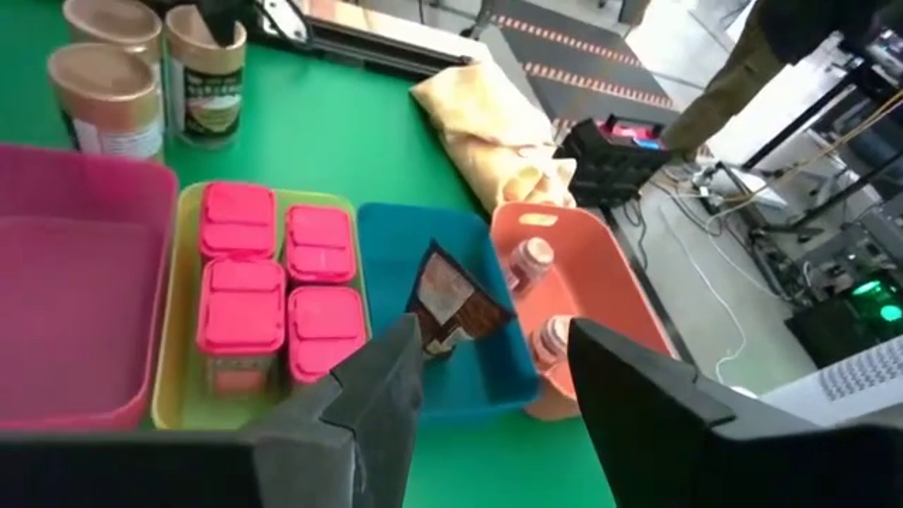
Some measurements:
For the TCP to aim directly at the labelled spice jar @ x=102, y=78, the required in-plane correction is 25.2cm left and 6.1cm up.
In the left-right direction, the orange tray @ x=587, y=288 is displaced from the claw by 13.2cm right.
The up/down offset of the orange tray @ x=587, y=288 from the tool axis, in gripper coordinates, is 15.2cm down.
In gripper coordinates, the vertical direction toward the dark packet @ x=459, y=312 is down.
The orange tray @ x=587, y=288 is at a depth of 50.0cm.
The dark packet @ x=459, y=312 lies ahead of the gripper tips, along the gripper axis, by 22.3cm.
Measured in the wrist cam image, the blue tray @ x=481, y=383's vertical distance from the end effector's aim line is 19.3cm down.
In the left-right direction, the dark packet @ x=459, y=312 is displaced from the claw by 0.9cm left.
